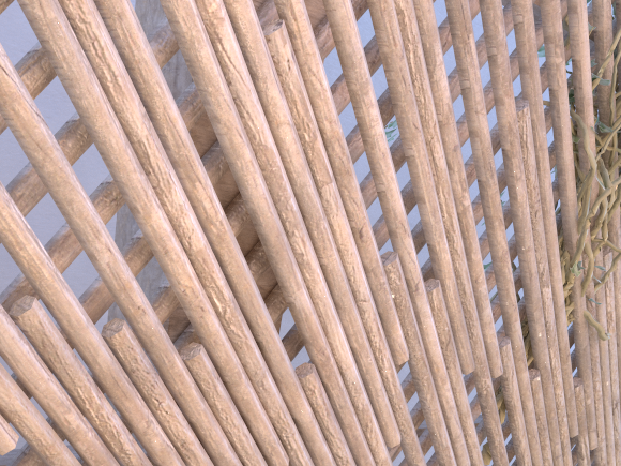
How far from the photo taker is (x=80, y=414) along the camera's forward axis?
1061 millimetres

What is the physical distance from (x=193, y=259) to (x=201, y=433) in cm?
23

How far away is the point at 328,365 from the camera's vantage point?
4.67 feet

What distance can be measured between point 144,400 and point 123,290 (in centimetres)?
15

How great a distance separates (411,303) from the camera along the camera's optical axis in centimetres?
159

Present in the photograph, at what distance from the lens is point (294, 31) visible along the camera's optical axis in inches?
50.6

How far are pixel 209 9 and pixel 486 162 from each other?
0.67 m

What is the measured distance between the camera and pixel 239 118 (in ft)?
4.01

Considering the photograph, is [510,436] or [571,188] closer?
[571,188]

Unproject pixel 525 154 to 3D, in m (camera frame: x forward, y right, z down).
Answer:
(1.79, 0.37, -0.12)

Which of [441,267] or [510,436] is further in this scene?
[510,436]

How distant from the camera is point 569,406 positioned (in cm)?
218

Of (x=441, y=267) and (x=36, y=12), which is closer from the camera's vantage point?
(x=36, y=12)

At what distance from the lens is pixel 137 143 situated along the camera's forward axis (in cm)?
110

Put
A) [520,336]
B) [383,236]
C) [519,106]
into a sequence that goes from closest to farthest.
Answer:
[383,236] → [519,106] → [520,336]

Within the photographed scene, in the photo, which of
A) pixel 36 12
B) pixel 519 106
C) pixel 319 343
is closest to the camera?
pixel 36 12

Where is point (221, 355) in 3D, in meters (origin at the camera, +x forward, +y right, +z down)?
(1.24, -0.12, 0.15)

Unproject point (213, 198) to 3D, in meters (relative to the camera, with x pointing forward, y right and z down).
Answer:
(1.20, -0.12, -0.04)

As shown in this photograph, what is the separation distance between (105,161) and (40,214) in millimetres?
1726

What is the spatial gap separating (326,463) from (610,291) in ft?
3.31

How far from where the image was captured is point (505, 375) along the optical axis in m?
1.91

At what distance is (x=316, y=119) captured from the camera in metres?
1.35

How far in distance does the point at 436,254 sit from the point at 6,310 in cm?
81
